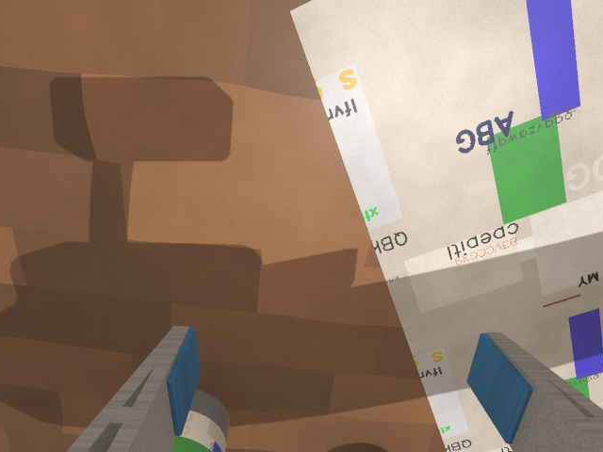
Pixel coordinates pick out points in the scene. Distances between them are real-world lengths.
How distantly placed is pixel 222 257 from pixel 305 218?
4.8 cm

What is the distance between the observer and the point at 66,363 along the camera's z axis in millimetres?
188

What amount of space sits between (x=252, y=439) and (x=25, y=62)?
246mm

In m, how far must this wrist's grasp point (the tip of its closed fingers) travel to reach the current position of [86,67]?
0.152

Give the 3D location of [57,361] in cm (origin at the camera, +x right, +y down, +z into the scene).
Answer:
(-14.8, 8.2, 18.7)

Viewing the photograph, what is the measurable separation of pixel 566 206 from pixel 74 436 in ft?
1.068

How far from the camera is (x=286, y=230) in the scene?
0.164 meters

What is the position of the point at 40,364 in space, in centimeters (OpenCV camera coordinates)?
(-16.0, 8.5, 18.7)

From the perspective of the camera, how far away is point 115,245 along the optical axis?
16.2 centimetres

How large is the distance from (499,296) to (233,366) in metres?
0.158

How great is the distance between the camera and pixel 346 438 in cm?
22.0

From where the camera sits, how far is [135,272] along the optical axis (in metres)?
0.168

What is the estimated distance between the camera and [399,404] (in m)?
0.210

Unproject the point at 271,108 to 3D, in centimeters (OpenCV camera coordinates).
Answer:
(-1.4, -5.2, 14.3)

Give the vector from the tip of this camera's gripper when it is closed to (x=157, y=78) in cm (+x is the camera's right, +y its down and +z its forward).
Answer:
(-7.2, -10.1, 4.2)

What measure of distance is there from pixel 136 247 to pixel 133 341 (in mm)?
62

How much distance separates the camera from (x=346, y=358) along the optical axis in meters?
0.195

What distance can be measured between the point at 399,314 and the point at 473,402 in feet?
0.283

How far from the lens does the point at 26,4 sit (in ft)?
0.405

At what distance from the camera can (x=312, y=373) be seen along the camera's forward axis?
198mm
